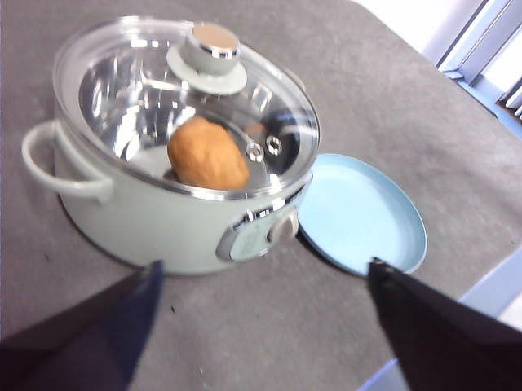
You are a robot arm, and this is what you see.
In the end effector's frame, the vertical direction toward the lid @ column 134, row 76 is up.
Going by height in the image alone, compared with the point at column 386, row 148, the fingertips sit lower.
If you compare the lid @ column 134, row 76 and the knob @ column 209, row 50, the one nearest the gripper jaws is the knob.
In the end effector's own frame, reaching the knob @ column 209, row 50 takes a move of 5 cm to the left, 8 cm up and 20 cm forward.
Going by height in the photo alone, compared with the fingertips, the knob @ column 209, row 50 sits higher.
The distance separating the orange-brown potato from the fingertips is 24 cm.
